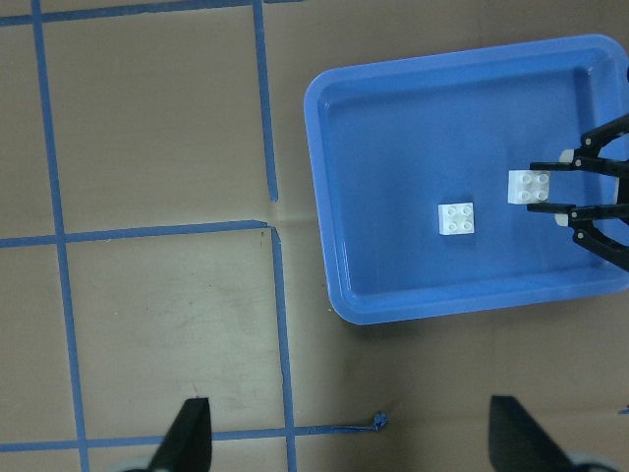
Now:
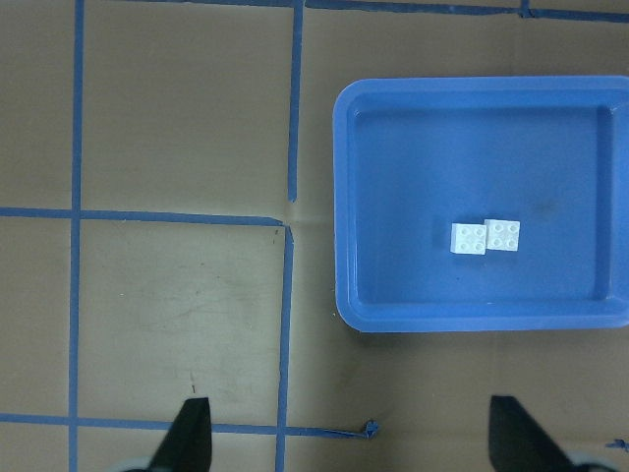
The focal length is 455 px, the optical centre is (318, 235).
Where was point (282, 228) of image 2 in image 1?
[268, 229]
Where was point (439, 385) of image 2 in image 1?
[444, 370]
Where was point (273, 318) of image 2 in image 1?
[269, 320]
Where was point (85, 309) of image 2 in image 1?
[81, 332]
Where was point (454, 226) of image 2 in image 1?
[440, 208]
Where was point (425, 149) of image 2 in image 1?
[402, 133]
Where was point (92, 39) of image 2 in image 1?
[55, 62]
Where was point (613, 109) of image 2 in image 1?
[590, 69]
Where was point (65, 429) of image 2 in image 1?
[75, 452]
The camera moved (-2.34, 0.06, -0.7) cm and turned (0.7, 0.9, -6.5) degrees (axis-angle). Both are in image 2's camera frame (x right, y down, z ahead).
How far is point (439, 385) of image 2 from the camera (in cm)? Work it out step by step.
In image 1: (444, 370)
Lens distortion: small
With the camera's turn undone = (444, 370) rotated by (-0.7, -0.9, 6.5) degrees = (420, 389)
Disparity in x = 420 - 439 = -19 px
Pixels from centre = 420 - 318 = 102 px
Depth = (focal length · move right - pixels from centre · move ahead) / disparity = (455 · (-2.34) - 102 · (-0.7)) / (-19) = (-1064.7 - (-71.4)) / (-19) = -993.3 / (-19) = 52.3 cm
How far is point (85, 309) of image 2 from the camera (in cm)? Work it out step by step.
In image 1: (81, 332)
Lens distortion: small
With the camera's turn undone = (81, 332) rotated by (-0.7, -0.9, 6.5) degrees = (61, 310)
Disparity in x = 61 - 85 = -24 px
Pixels from centre = 61 - 318 = -257 px
Depth = (focal length · move right - pixels from centre · move ahead) / disparity = (455 · (-2.34) - (-257) · (-0.7)) / (-24) = (-1064.7 - 179.9) / (-24) = -1244.6 / (-24) = 51.9 cm
